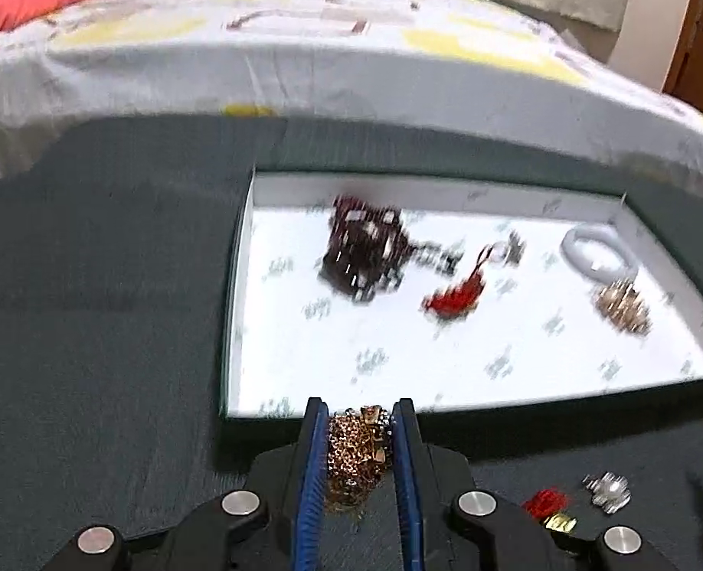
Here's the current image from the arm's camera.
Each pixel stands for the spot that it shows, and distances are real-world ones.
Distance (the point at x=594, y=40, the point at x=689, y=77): 56.7 centimeters
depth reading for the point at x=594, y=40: 169.2 centimeters
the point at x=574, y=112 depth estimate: 54.8 centimeters
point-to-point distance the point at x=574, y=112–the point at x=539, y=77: 6.7 centimeters
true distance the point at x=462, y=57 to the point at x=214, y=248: 42.2 centimeters
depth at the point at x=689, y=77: 169.6 centimeters
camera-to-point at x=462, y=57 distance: 54.0 centimeters
